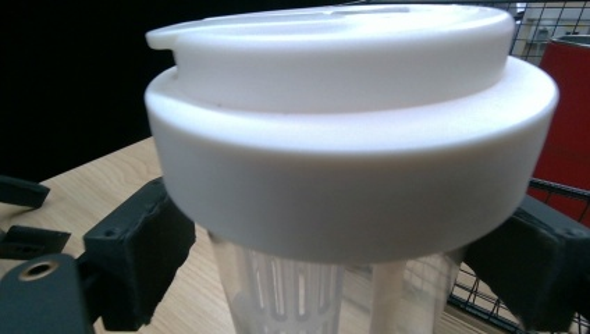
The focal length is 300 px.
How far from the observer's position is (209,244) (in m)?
0.251

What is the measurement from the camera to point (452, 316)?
18.9 centimetres

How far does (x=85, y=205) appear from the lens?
30.2 cm

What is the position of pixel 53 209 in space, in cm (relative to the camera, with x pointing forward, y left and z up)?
(29.9, 24.0, -4.3)

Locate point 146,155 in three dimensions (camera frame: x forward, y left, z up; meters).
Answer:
(0.384, 0.188, 0.015)

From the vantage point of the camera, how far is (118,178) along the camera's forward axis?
341 mm

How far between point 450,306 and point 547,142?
129mm

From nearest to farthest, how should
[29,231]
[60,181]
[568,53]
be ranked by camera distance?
[568,53]
[29,231]
[60,181]

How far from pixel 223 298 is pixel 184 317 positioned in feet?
0.087

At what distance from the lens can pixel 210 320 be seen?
0.631 ft

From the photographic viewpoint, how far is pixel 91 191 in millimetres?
322

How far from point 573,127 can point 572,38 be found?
81 mm

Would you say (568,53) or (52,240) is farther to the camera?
(52,240)

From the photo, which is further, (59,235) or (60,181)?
(60,181)

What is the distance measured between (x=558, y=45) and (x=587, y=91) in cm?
3.6

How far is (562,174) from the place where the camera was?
0.205 metres

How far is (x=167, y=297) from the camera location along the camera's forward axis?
8.20 inches
